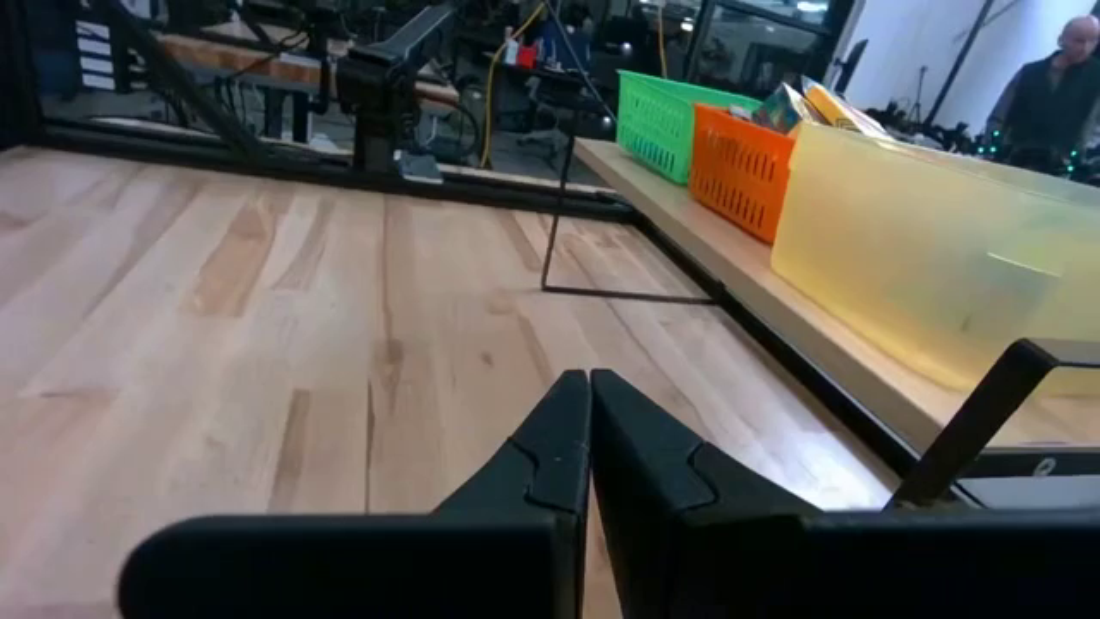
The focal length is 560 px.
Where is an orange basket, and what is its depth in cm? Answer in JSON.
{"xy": [743, 153], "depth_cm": 31.6}
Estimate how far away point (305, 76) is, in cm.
161.5
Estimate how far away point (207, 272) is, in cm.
44.0
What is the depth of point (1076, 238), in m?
0.16
